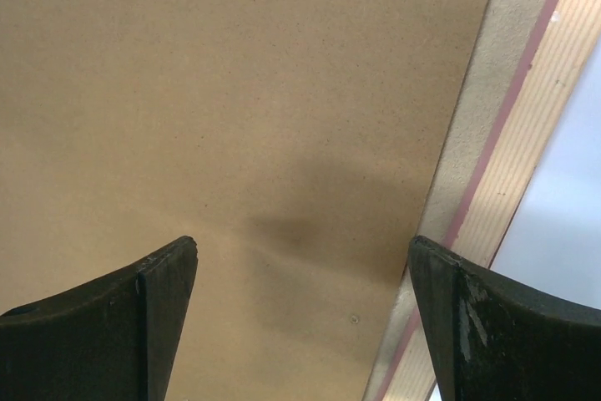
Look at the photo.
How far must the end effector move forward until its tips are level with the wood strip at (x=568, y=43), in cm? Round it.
Estimated 4 cm.
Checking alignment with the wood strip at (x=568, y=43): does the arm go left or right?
Right, that's it.
